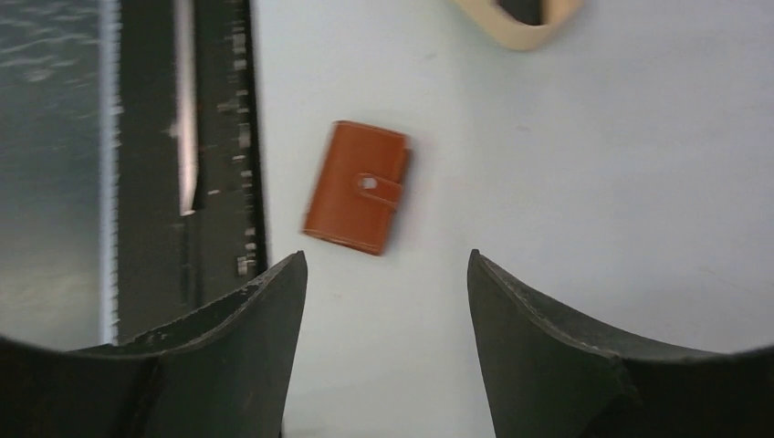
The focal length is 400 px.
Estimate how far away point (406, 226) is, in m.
0.354
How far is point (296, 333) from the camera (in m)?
0.131
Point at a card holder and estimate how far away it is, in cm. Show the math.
Pixel: (356, 198)
Edge pixels: (341, 244), (377, 127)
Span in pixels = √((377 − 341)² + (244 − 127)²) = 122 px
Physical span ≈ 10.6 cm
Distance from the camera = focal length × physical span / span in pixels = 400 × 10.6 / 122 = 34.8 cm
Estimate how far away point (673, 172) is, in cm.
37.3
